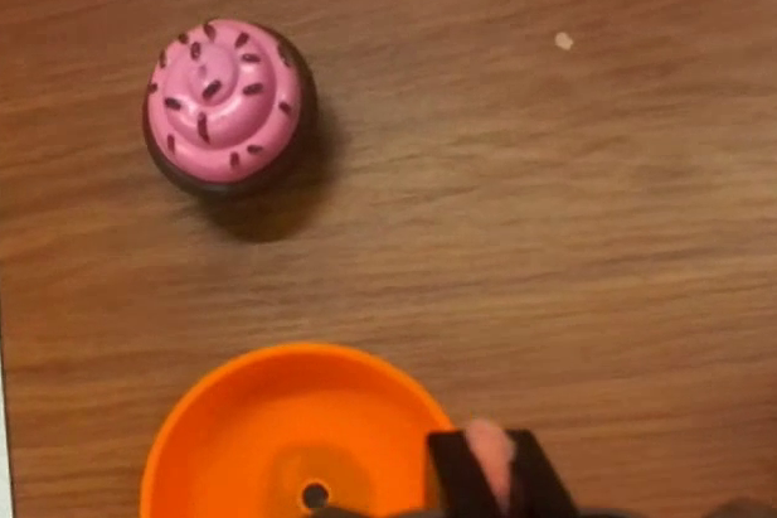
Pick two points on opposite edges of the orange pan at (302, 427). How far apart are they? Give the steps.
Physical span ≈ 8.3 cm
Opposite edges: (138, 502), (431, 396)
Apparent span = √((431 − 138)² + (502 − 396)²) = 312 px
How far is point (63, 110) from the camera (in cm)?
30.2
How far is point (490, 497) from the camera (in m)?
0.142
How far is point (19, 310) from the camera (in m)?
0.299
